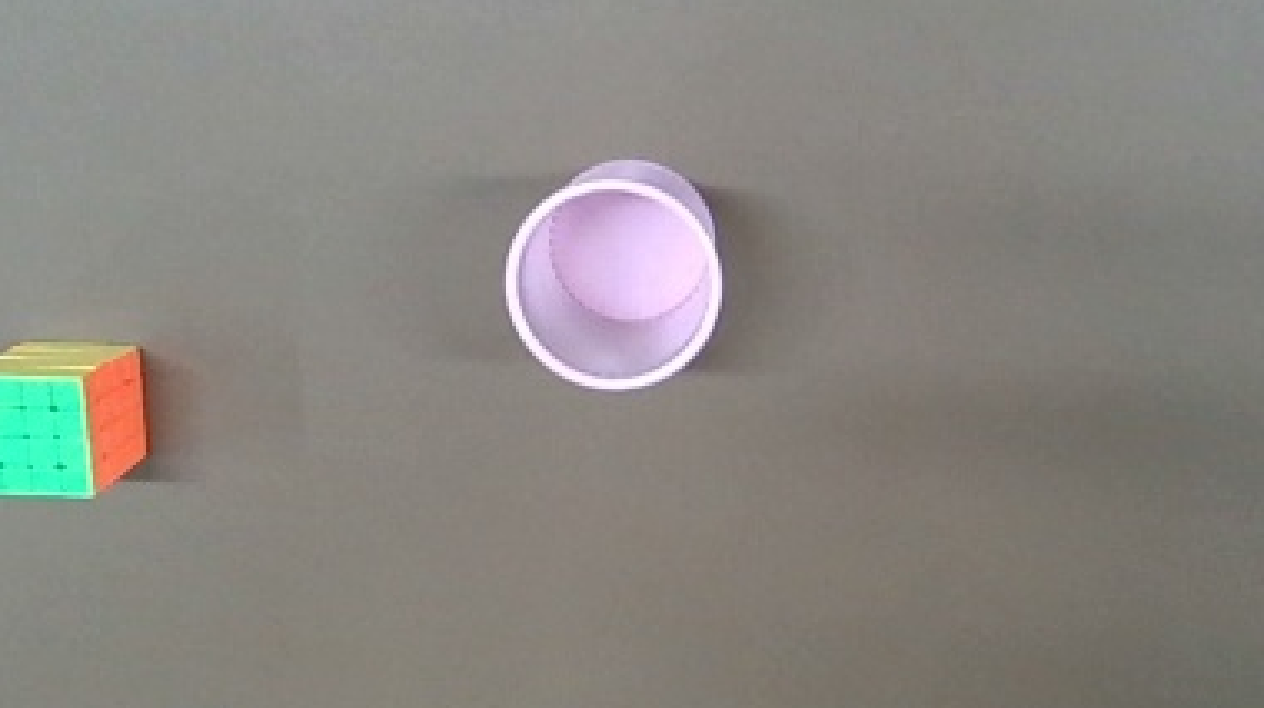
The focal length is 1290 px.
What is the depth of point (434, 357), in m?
0.646
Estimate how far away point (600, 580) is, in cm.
67.2
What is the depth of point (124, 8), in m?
0.610
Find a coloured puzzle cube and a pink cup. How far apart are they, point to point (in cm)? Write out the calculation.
Coloured puzzle cube: pixel (54, 413), depth ≈ 59.9 cm
Pink cup: pixel (613, 270), depth ≈ 62.4 cm
Offset in the image plane ≈ 26.8 cm
Depth offset = 62.4 − 59.9 = 2.5 cm
Total distance = √(offset in the image plane² + depth offset²) = √(26.8² + 2.5²) = 26.9 cm
